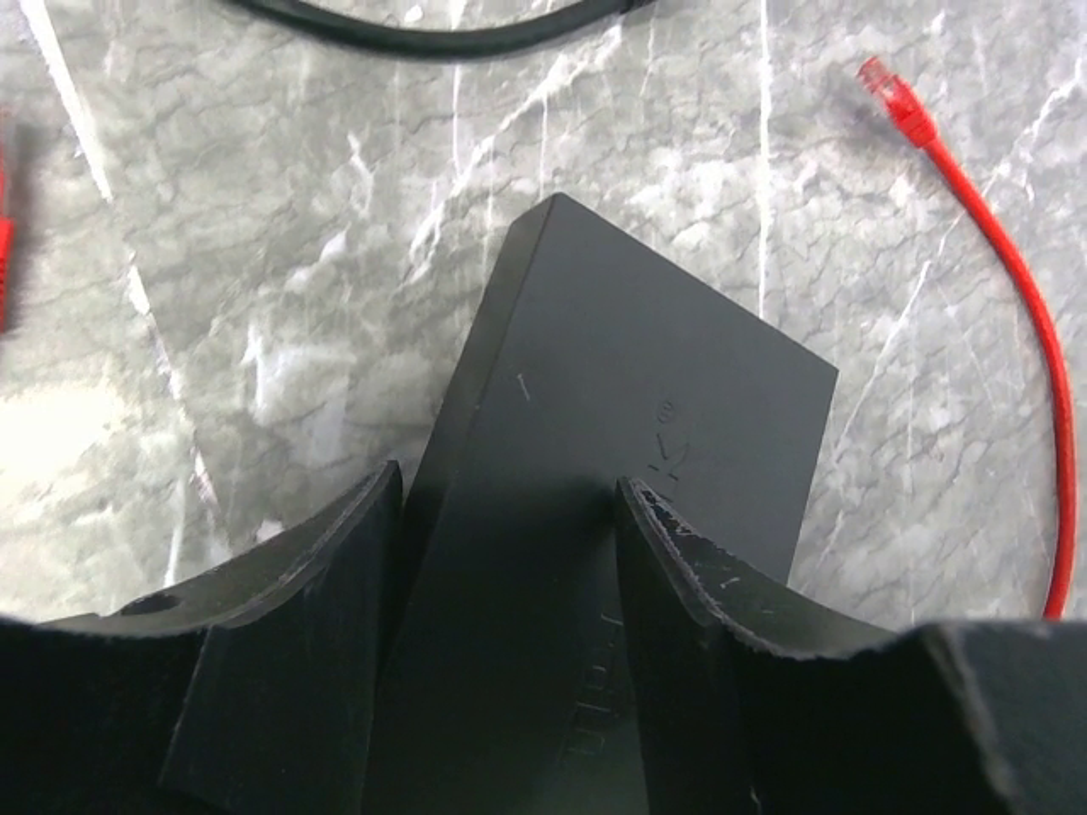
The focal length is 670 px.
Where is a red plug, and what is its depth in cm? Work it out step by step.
Position in the image: (904, 106)
Edges: (867, 62), (932, 143)
Span in pixels = sqrt((932 - 867)^2 + (143 - 62)^2) = 104 px
Physical span: about 3.9 cm
Distance = focal length * physical span / span in pixels = 670 * 3.9 / 104 = 25.1 cm
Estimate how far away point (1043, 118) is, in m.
0.295
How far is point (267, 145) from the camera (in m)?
0.148
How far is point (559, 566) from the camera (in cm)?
14.5
